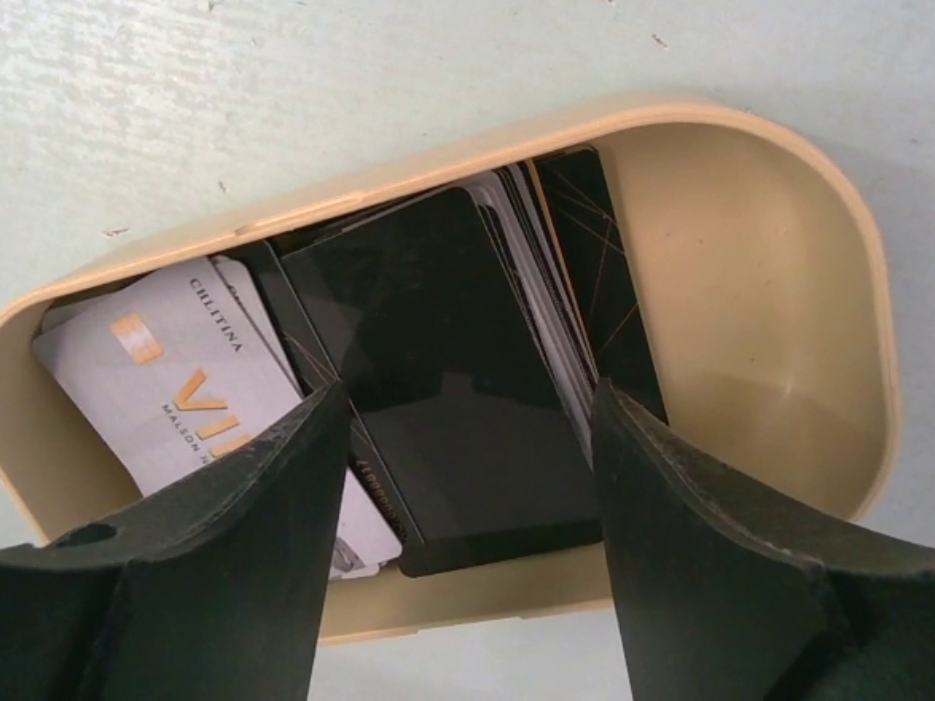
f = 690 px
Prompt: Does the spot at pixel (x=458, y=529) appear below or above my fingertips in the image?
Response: below

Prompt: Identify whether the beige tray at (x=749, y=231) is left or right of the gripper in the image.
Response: right

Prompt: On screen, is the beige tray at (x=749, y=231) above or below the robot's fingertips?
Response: above

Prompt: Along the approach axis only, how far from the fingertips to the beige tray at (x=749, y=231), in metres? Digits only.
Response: 0.030

